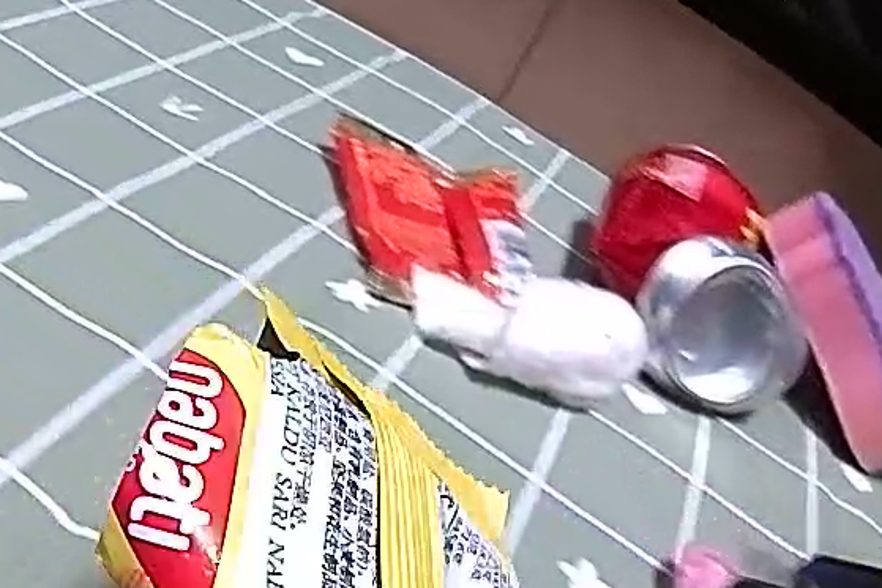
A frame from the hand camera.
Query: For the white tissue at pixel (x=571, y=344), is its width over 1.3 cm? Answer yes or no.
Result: Yes
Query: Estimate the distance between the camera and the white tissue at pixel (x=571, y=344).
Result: 26.9 cm
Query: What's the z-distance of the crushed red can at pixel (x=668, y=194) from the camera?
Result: 33.9 cm
